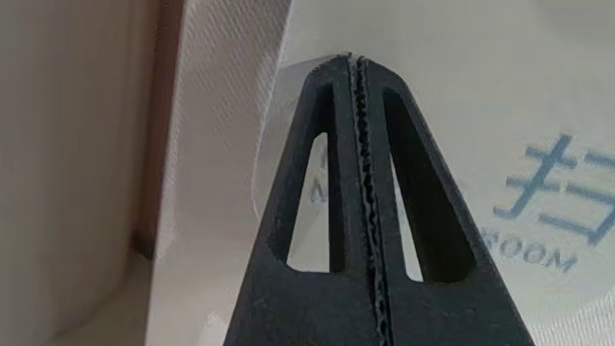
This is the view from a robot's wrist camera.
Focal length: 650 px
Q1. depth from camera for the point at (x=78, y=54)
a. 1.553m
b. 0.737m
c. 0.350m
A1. b.

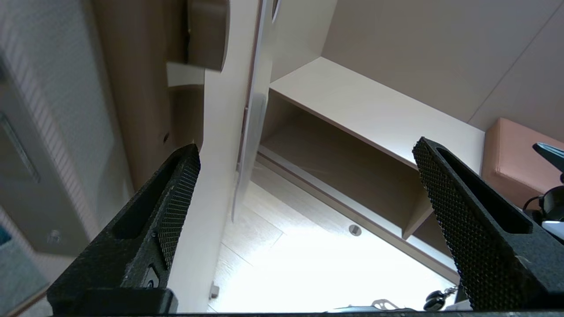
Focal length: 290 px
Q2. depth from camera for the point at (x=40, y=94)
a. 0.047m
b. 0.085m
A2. b.

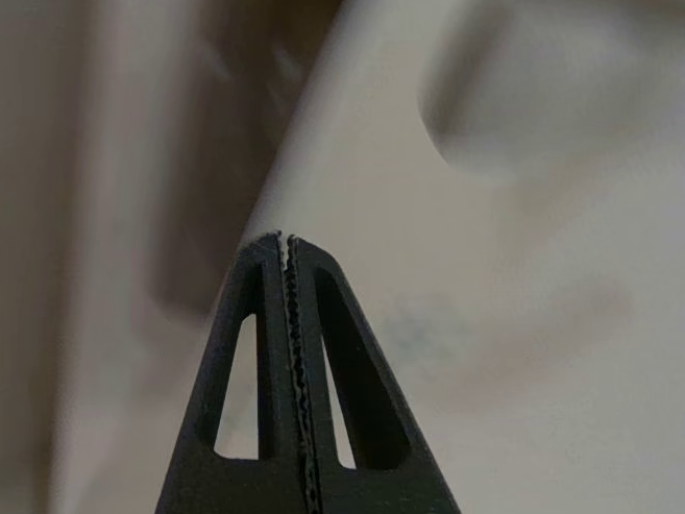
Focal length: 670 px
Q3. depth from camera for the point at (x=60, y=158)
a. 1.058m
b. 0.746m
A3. b.

